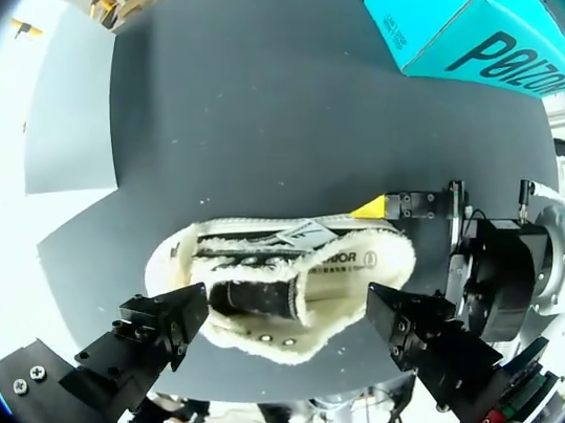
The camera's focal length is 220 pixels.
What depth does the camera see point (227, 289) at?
Somewhere near 16.6 cm.

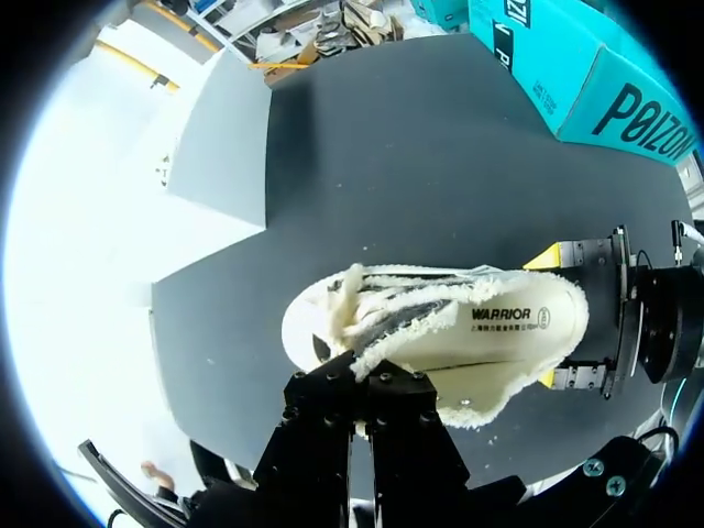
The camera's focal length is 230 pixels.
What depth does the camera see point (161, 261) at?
Somewhere near 26.8 cm.

